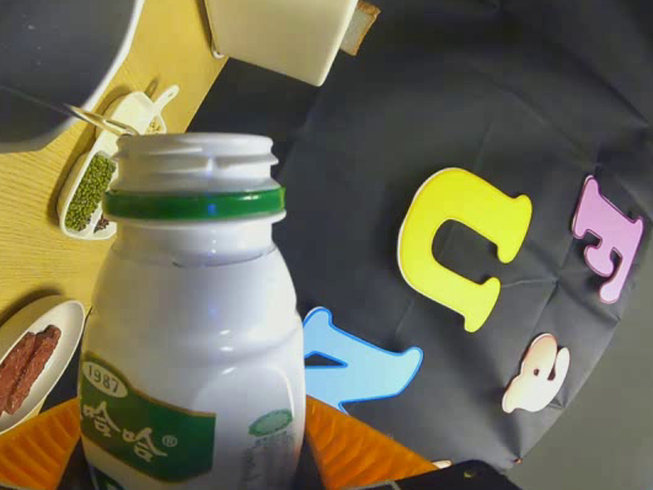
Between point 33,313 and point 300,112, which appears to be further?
point 300,112

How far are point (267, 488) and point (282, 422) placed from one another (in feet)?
0.09

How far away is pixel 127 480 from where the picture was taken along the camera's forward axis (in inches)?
3.05

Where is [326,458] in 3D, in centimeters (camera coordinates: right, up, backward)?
(0.5, -6.8, -10.0)

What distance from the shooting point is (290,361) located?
89 millimetres

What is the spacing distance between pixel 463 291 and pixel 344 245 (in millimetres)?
315

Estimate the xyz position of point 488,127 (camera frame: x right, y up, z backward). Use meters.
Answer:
(0.434, 0.324, -0.933)

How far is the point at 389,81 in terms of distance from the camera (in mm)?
862

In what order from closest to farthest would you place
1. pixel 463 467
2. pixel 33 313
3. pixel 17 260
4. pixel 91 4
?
pixel 463 467 → pixel 91 4 → pixel 17 260 → pixel 33 313

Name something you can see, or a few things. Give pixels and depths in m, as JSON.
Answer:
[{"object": "bottle", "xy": [194, 356], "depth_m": 0.074}]

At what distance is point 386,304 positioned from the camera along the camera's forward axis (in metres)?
0.83

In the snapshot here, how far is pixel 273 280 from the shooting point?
88 millimetres

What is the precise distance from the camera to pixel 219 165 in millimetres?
79

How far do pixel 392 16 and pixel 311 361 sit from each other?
95.8 centimetres

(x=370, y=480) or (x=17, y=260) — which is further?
(x=17, y=260)

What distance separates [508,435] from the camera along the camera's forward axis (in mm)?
947

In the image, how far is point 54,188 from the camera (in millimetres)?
340

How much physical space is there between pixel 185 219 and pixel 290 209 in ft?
2.35
